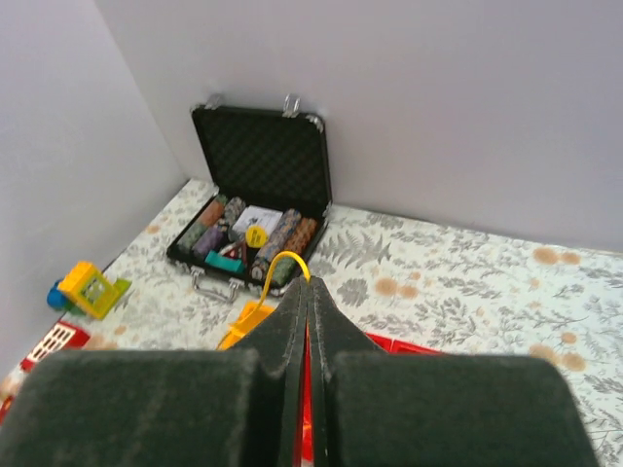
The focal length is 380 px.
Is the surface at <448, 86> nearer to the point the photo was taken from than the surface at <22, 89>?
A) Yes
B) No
A)
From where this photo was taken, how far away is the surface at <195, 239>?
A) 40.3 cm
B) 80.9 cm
B)
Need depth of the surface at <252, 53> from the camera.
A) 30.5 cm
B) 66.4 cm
B)
